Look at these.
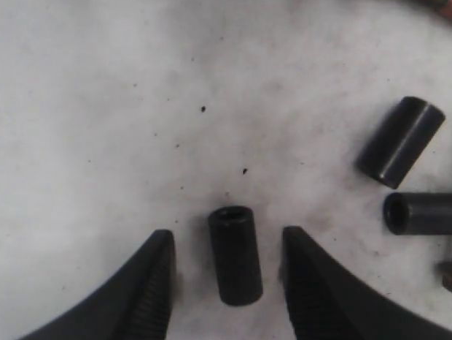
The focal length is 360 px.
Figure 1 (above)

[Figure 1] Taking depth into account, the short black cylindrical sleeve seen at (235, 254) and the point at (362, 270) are 6.8 cm apart.
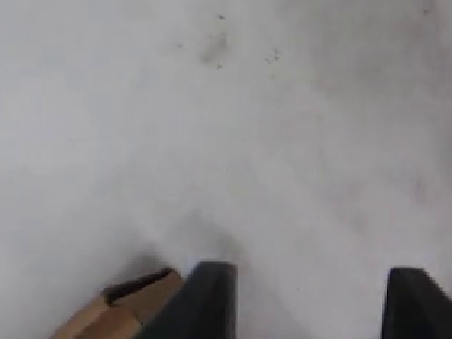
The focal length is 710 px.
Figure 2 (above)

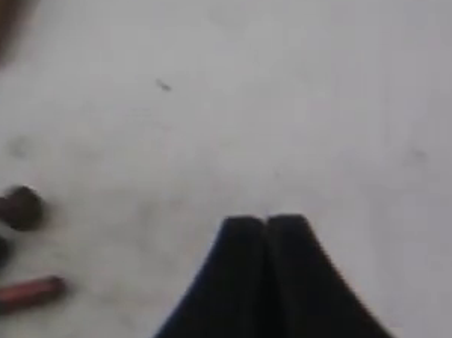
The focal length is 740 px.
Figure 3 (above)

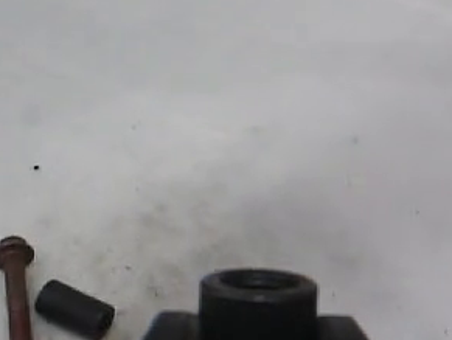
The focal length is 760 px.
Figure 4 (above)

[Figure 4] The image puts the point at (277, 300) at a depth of 10.5 cm.
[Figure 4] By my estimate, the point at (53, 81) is 55.6 cm from the camera.
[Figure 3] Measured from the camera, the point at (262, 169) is 33.1 cm away.
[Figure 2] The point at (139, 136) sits 28.8 cm from the camera.
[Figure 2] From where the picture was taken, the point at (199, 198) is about 28.0 cm away.
